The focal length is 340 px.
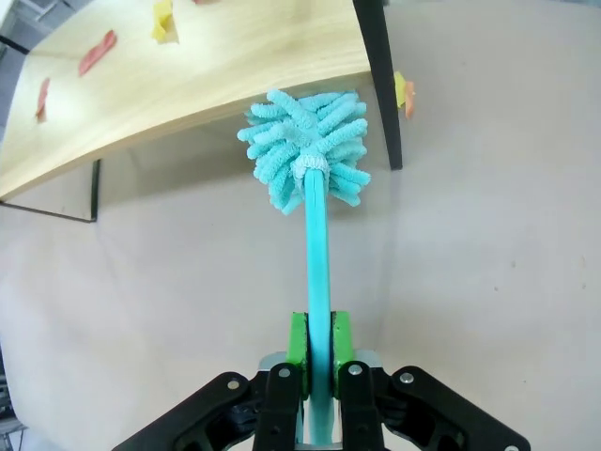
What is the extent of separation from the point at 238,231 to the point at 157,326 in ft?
0.541

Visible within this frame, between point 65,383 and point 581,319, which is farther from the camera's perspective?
point 65,383

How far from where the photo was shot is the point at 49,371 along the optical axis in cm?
51.3

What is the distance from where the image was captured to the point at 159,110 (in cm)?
20.0

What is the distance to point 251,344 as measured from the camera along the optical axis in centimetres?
33.8

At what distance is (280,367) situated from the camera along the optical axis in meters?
0.103

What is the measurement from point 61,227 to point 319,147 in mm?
554

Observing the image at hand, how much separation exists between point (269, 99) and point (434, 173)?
7.10 inches

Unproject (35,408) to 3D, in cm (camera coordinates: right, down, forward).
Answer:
(-58.4, 39.6, 54.8)

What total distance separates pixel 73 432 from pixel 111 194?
45.6cm

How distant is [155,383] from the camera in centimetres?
39.1

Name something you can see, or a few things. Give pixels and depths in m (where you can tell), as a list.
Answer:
- teal duster (318, 272): 0.136 m
- black leg (380, 85)

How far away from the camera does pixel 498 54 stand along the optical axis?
25.8 cm

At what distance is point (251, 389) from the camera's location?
0.095 meters

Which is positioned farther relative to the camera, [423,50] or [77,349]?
[77,349]

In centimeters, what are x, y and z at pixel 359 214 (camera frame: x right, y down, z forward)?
(6.2, -1.8, 30.5)

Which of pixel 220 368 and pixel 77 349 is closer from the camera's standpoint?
pixel 220 368

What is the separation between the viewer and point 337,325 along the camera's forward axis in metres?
0.130
